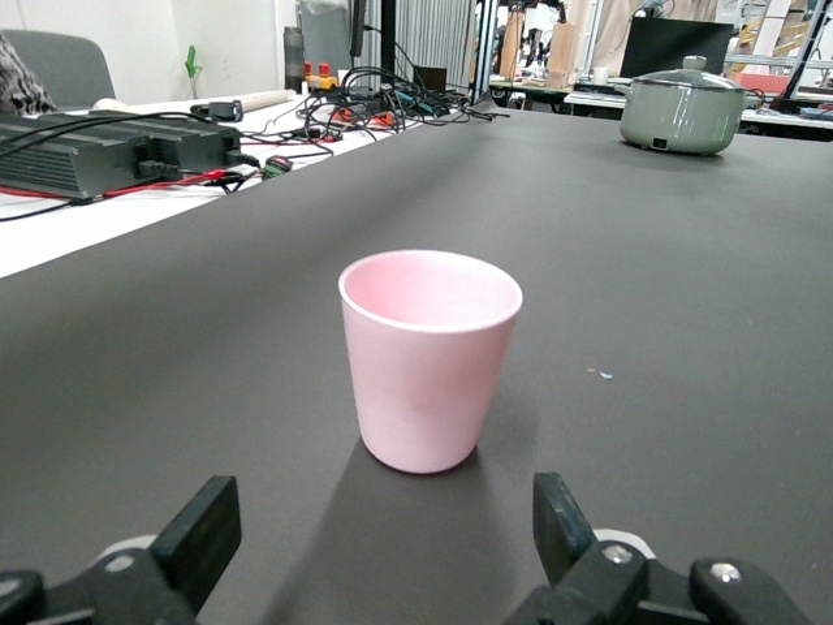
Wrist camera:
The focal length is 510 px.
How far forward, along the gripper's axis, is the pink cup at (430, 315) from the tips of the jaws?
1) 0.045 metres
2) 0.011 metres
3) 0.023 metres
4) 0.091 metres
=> 4) 0.091 metres
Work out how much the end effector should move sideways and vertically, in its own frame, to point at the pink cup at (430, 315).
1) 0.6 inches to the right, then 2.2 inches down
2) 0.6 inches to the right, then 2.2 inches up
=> 2) 0.6 inches to the right, then 2.2 inches up
